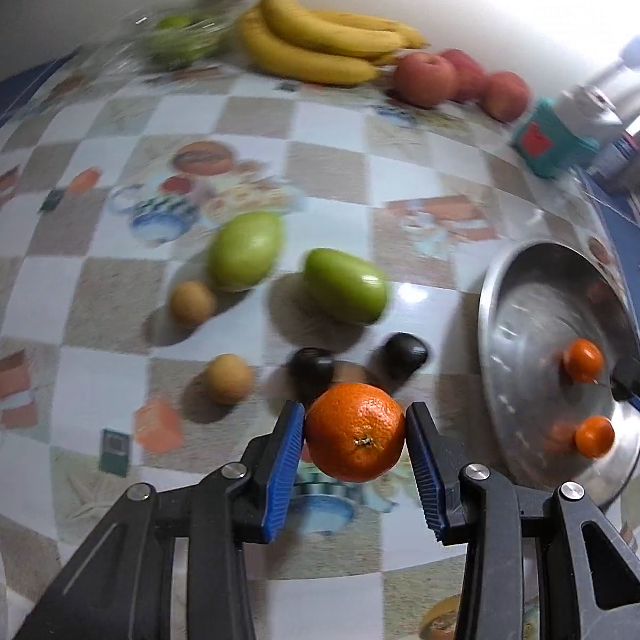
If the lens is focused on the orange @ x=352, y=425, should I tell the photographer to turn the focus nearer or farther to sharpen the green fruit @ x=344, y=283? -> farther
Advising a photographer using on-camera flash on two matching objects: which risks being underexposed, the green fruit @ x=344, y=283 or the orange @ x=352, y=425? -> the green fruit
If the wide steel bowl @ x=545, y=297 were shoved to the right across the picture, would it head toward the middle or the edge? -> the edge
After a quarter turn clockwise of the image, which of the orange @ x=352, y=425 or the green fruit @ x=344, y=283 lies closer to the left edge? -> the orange
